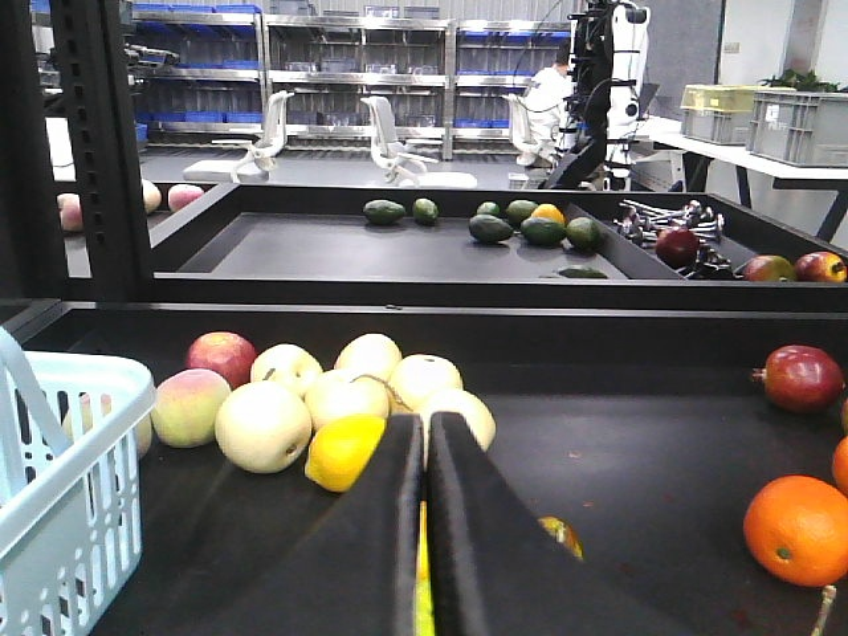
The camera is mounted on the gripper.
Operator: If something struck the apple on its left as seen in the photo, would the apple move toward the middle or the edge of the frame? Format: JSON
Robot: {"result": "the middle"}
Operator: If you guide a person sharing the camera's view toward the apple by clock directions, with 12 straight ahead, is it closer to 9 o'clock or 3 o'clock? Format: JSON
Robot: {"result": "9 o'clock"}
Operator: Between saying the basket at (69, 496) is on the photo's right and saying it is on the photo's left, which is the mistake, the second or the first? Format: JSON
Robot: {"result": "the first"}
Operator: When adding a border on one side to centre the basket at (69, 496), which side gets the border, right or left? Format: JSON
Robot: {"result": "left"}
